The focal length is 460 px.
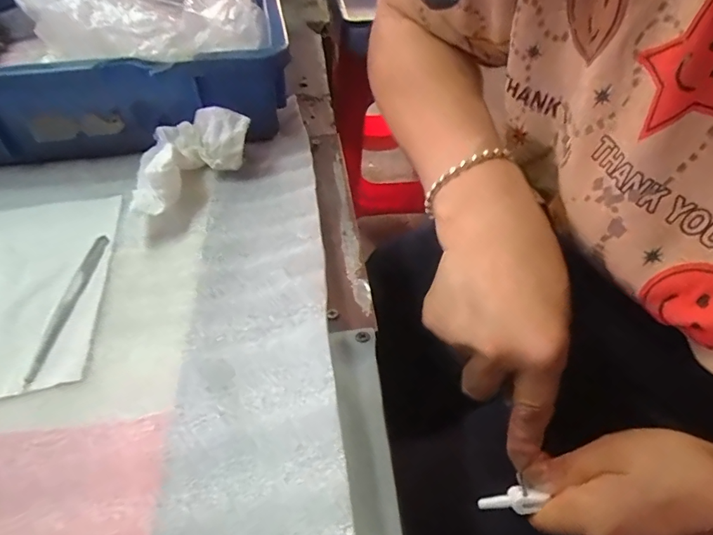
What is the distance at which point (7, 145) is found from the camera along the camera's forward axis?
0.352 metres

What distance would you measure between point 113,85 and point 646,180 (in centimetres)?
33.9

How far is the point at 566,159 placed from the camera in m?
0.256

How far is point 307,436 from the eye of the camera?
0.186 metres

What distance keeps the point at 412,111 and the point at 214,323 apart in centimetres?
20.0

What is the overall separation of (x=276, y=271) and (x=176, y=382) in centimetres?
8.0

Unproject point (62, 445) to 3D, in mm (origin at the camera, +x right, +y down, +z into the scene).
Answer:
(-132, 80, 208)

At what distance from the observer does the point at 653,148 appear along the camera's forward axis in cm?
20.8

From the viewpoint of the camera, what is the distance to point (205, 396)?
0.698ft

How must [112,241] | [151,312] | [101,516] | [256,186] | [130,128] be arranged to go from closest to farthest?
[101,516] → [151,312] → [112,241] → [256,186] → [130,128]

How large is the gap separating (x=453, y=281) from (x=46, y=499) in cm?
21.2

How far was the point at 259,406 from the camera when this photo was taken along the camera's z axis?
202mm

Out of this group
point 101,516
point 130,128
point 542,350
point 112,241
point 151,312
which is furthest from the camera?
point 130,128

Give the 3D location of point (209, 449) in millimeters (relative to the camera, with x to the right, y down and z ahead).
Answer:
(-62, 77, 195)

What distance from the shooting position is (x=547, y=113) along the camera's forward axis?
0.275 m

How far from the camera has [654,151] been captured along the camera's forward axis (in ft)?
0.682

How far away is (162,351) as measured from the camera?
23.7cm

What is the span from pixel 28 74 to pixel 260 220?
0.634ft

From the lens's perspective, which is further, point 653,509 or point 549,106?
point 549,106

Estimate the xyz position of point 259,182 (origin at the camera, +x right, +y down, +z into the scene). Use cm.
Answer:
(-7.1, -6.3, 33.9)

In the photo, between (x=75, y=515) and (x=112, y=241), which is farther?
(x=112, y=241)

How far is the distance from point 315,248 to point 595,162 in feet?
0.513

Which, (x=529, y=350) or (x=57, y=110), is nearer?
(x=529, y=350)
